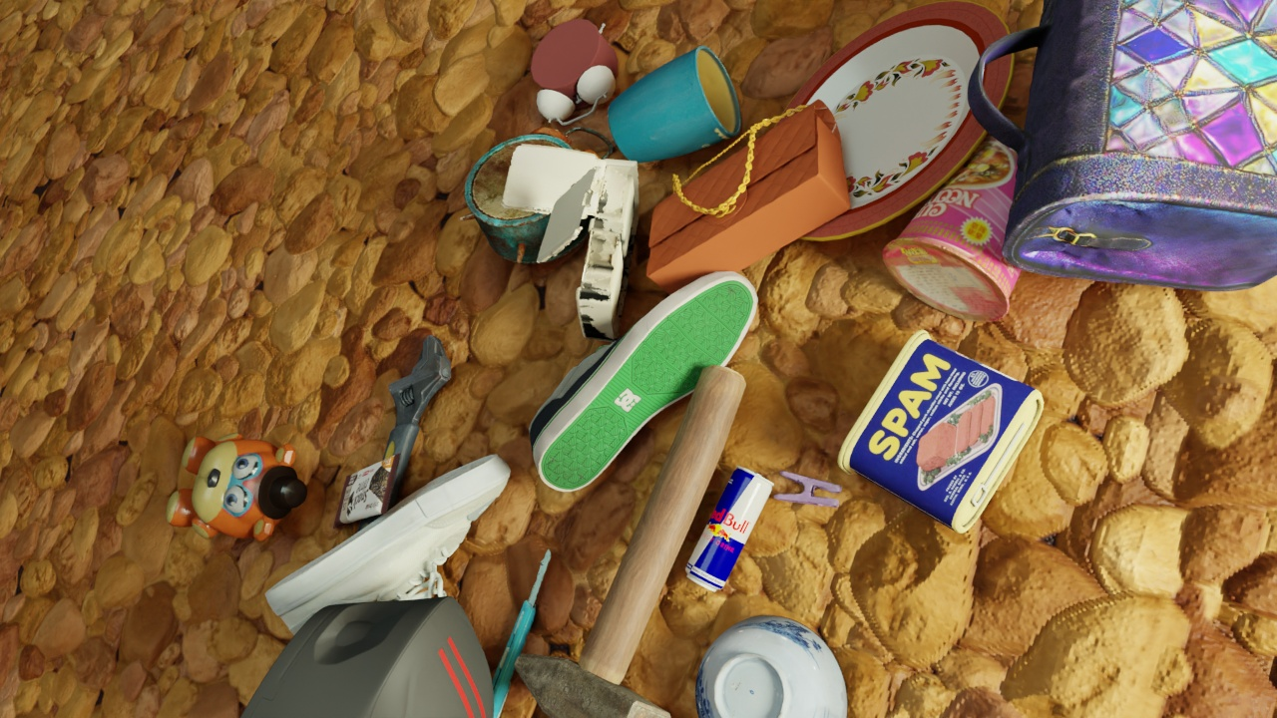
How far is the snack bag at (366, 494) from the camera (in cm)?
86.6
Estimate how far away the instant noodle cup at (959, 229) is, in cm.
66.4
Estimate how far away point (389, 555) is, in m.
0.777
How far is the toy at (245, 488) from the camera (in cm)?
95.2
